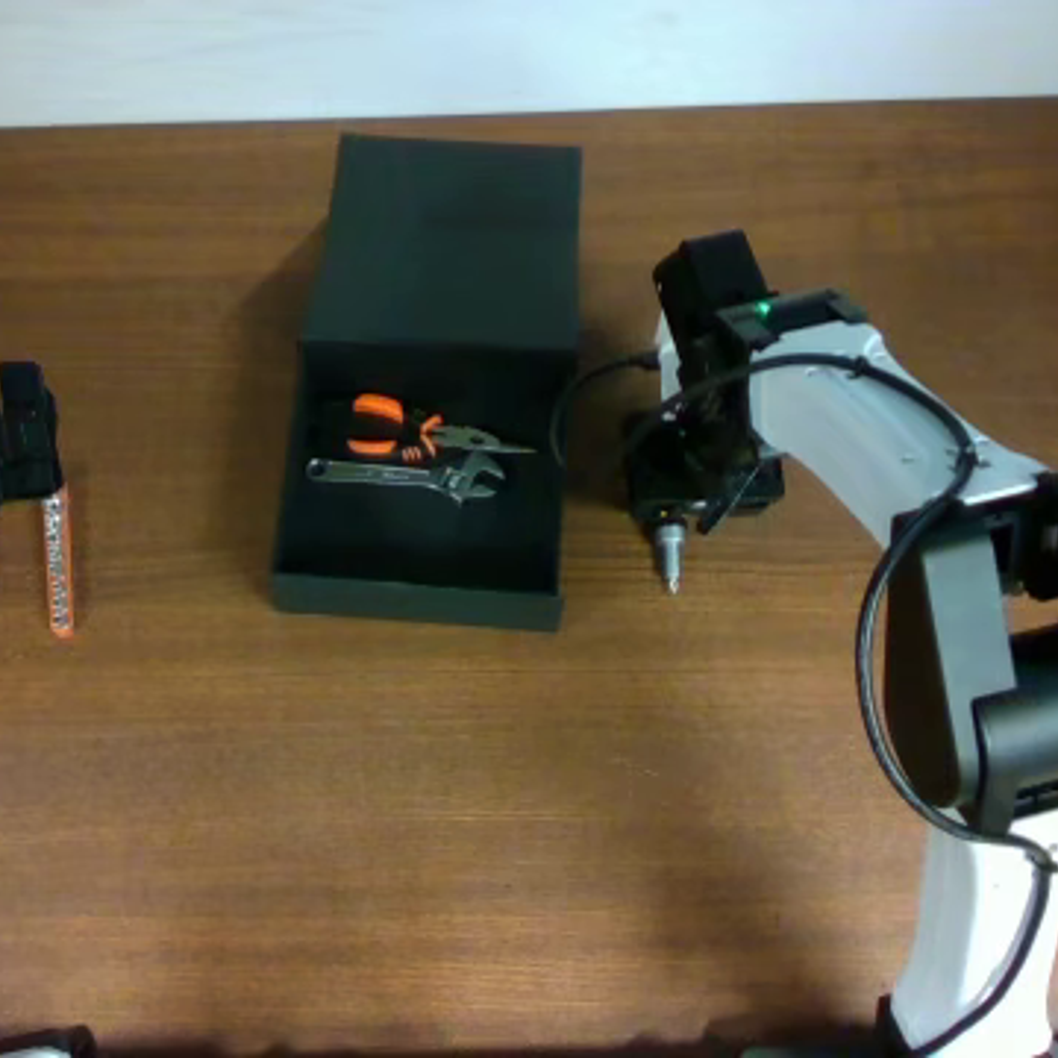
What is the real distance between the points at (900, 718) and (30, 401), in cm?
43.0
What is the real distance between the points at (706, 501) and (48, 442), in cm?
42.6
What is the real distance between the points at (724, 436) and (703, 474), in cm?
5.6
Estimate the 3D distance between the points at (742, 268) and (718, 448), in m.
0.11
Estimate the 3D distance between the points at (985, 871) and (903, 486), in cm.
17.0
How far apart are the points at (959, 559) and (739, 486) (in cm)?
36.2
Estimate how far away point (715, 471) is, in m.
0.84
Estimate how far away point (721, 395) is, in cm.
72.6
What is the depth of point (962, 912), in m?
0.60
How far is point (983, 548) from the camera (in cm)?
51.9
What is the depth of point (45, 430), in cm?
65.6
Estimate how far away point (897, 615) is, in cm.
55.3
